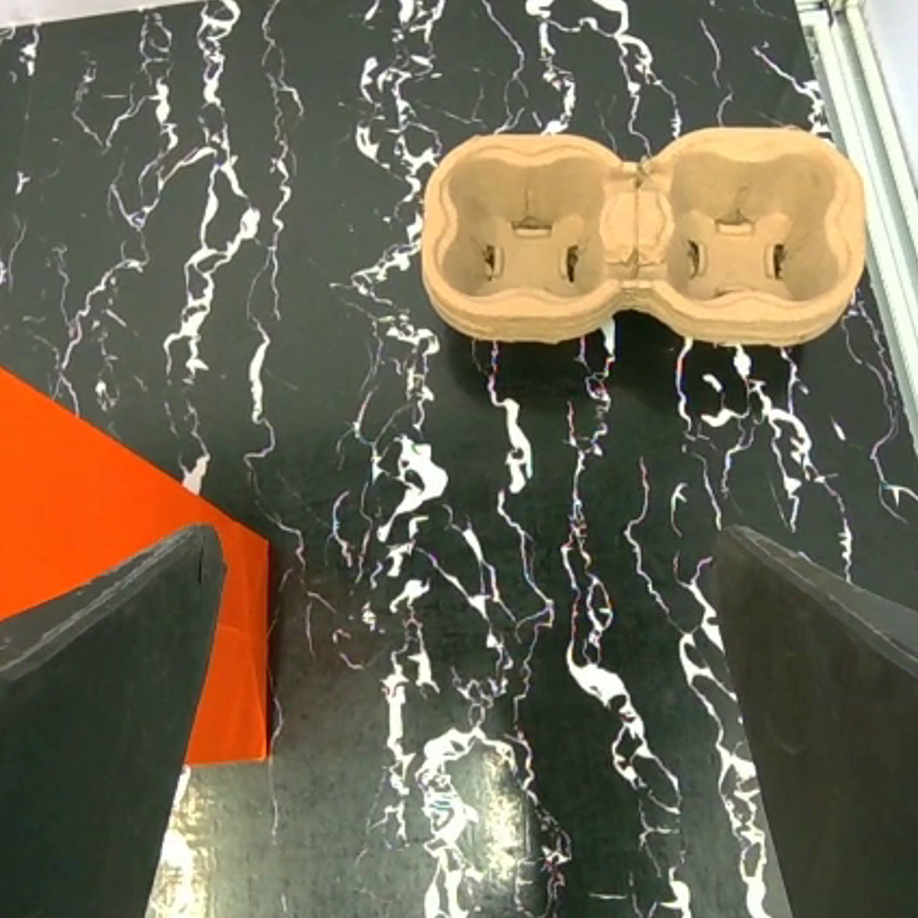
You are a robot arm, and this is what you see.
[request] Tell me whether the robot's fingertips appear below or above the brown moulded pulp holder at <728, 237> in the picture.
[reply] Below
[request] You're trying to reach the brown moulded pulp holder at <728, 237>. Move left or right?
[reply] right
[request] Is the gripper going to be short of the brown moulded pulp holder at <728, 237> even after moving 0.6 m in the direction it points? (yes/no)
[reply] No
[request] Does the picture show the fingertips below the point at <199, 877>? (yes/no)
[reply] No
